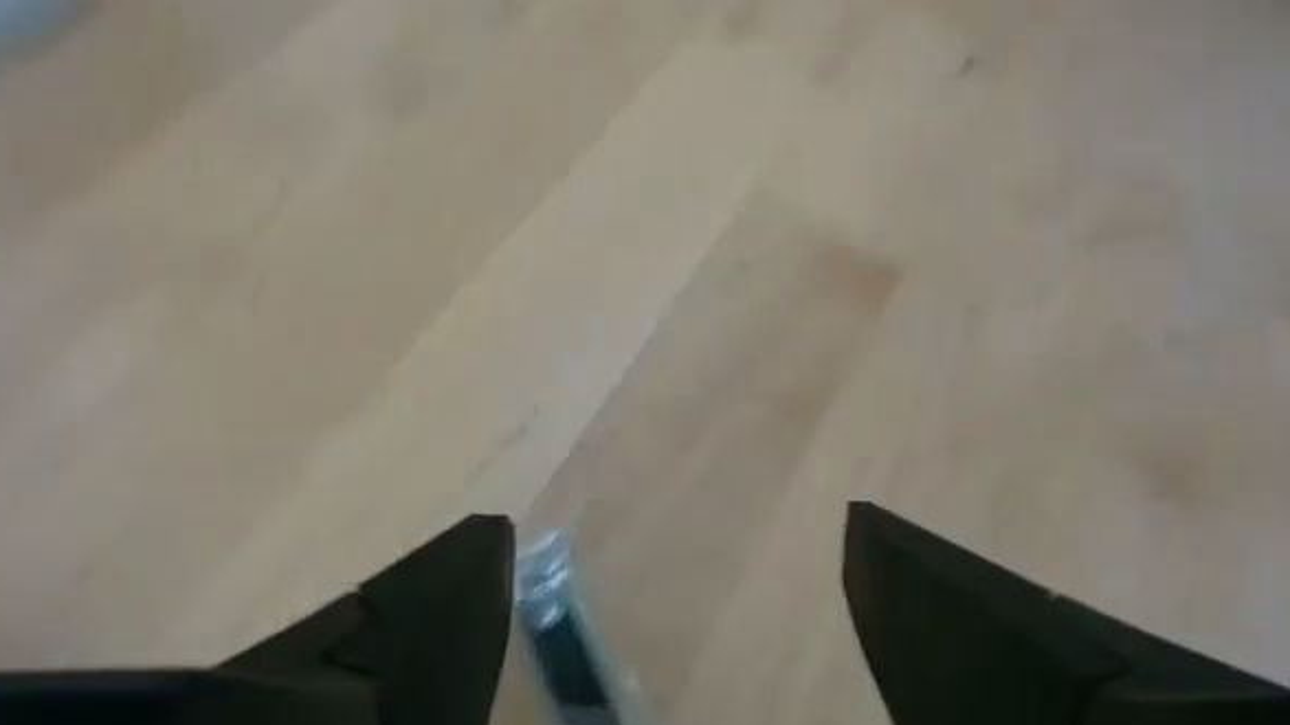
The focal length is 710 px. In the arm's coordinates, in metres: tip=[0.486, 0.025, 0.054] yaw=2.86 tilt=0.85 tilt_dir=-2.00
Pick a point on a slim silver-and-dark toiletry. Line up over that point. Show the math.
Slim silver-and-dark toiletry: at (563, 647)
Where the gripper would land: (615, 607)
Error right in the picture ≈ -0.011 m
Error up in the picture ≈ -0.009 m
Picture right, in the arm's axes = (cos(yaw), sin(yaw)) = (cos(2.86), sin(2.86)) = (-0.961, 0.278)
Picture up, in the arm's axes = (-sin(yaw), cos(yaw)) = (-0.278, -0.961)
Move = error right * picture right + error up * picture up = -0.011 * (-0.961, 0.278) + (-0.009) * (-0.278, -0.961) = (0.013, 0.006) m
Goal = tip + move = (0.486, 0.025) + (0.013, 0.006) = (0.499, 0.031) m
Length of the move = sqrt(0.013^2 + 0.006^2) = 0.014 m
Lined up to begin with (within 0.02 m)? 0.014 < 0.02, so yes
